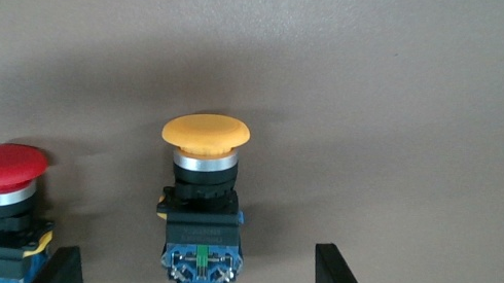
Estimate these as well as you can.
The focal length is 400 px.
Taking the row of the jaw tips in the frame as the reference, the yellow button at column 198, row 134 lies above it.
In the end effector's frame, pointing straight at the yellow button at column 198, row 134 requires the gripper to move up.
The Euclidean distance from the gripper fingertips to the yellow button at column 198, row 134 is 5cm.
